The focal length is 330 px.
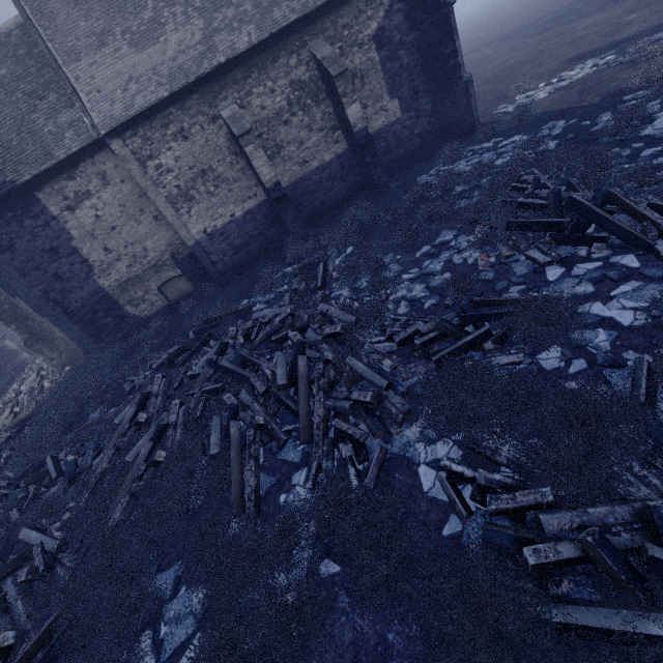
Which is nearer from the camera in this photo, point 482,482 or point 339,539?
point 482,482

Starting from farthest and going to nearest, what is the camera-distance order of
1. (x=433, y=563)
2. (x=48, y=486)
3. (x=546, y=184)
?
(x=48, y=486), (x=546, y=184), (x=433, y=563)

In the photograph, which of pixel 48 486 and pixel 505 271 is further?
pixel 48 486

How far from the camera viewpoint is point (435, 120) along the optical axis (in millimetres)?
15625

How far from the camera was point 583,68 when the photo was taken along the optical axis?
48.9 ft

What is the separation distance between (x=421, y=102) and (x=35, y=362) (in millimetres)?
25224

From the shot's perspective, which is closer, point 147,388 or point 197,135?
point 147,388

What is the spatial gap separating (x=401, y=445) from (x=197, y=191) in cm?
1319

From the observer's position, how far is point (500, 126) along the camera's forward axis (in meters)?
13.8

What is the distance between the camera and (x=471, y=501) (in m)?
4.09

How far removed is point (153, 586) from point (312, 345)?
4.95 meters

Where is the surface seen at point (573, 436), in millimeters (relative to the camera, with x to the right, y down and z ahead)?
(2866, 1246, 3928)

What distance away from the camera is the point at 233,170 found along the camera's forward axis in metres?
13.8

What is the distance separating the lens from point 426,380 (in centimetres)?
541

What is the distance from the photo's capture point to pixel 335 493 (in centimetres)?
493

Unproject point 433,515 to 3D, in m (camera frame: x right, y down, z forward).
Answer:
(1.31, 2.36, 4.25)

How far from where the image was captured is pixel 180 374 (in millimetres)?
9688

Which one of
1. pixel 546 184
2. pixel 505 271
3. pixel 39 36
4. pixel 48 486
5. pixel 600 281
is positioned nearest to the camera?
pixel 600 281

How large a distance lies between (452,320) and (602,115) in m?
9.74

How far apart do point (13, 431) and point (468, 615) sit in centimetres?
1649

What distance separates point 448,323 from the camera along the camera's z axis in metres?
6.00

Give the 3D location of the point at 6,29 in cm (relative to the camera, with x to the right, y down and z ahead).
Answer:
(-1245, -1157, 1270)

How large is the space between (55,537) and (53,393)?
384 inches
